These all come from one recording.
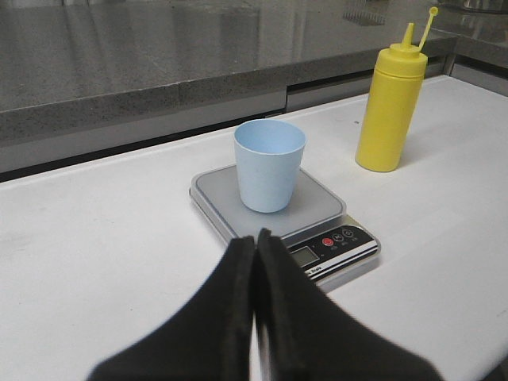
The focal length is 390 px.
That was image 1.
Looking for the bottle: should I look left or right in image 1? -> Right.
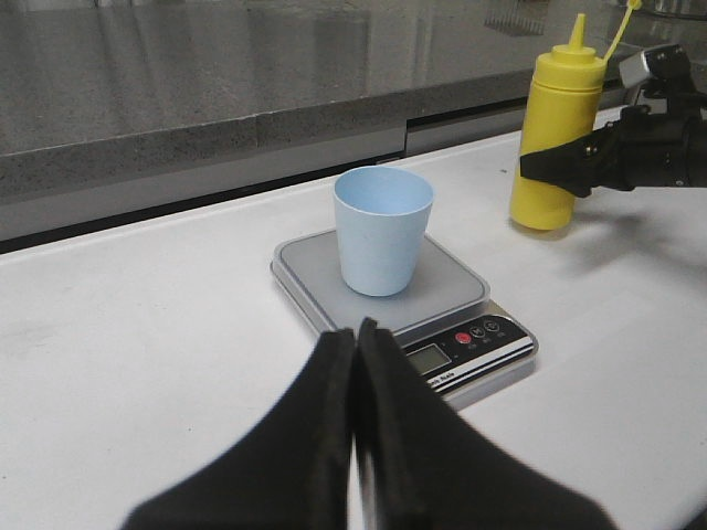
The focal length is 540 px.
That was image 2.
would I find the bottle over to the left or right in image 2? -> Right.
